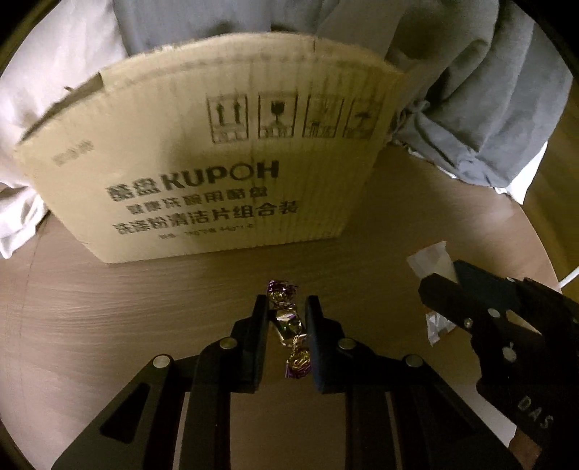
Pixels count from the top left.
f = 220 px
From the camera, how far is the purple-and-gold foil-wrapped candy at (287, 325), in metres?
The camera is separated from the purple-and-gold foil-wrapped candy at (287, 325) by 0.115m.
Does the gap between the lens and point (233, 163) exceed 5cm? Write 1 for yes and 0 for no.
1
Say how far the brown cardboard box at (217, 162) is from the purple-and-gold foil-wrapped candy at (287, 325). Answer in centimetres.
The brown cardboard box at (217, 162) and the purple-and-gold foil-wrapped candy at (287, 325) sit about 9.3cm from each other.
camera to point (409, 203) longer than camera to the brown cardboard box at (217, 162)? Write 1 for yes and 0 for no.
1
